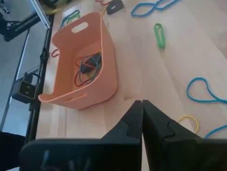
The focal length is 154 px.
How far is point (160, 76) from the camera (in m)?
0.29
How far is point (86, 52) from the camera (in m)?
0.41
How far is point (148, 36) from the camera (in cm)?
35.4
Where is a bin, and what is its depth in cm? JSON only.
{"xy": [85, 99], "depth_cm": 28.0}
